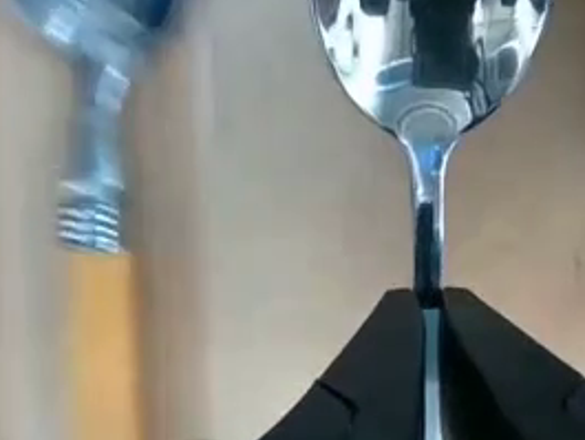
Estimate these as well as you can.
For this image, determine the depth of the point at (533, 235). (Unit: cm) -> 13.9
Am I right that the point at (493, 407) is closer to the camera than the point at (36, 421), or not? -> Yes
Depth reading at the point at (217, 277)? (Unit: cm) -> 15.2
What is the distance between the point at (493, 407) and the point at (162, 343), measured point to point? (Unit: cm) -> 9.8
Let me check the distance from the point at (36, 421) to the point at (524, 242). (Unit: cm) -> 11.1
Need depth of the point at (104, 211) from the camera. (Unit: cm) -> 14.9
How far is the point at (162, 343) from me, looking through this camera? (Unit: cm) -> 15.6
